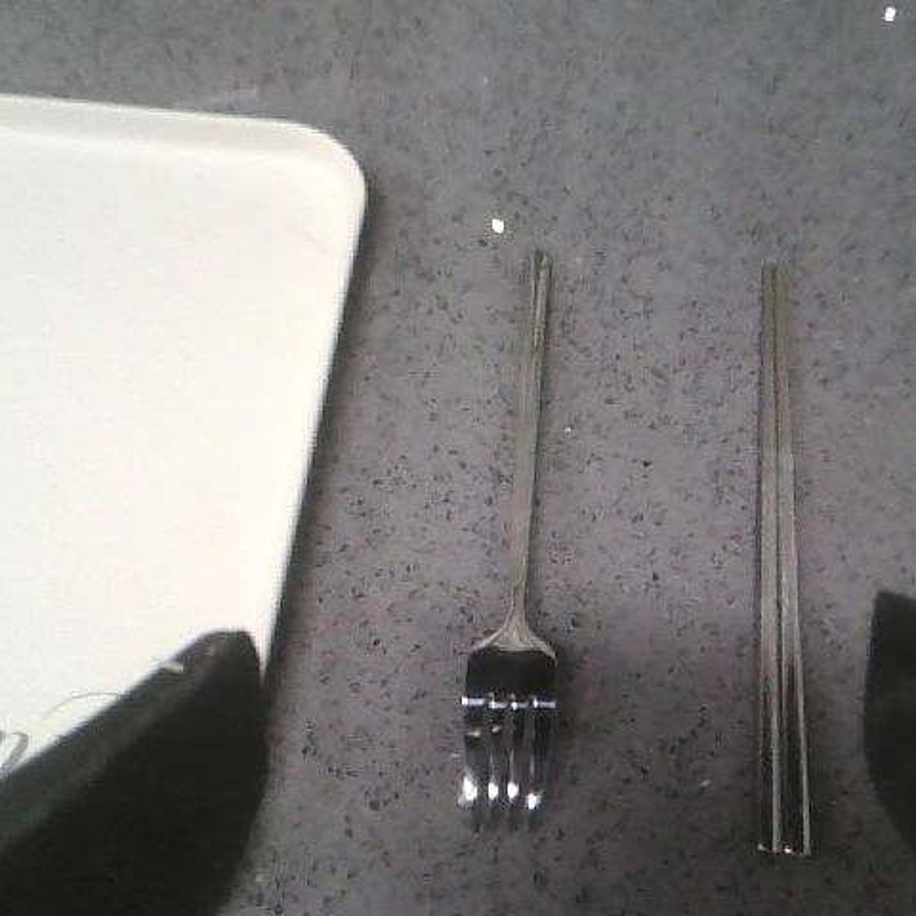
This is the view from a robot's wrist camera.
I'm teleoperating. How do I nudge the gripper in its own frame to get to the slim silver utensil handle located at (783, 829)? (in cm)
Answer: 5.5 cm right; 10.9 cm down; 9.5 cm forward
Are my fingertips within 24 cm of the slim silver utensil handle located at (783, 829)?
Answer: Yes
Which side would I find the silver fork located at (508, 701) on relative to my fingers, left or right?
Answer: Left
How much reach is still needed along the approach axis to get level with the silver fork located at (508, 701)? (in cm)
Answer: Approximately 10.9 cm
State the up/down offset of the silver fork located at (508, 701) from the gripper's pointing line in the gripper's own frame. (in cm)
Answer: 8.1 cm down
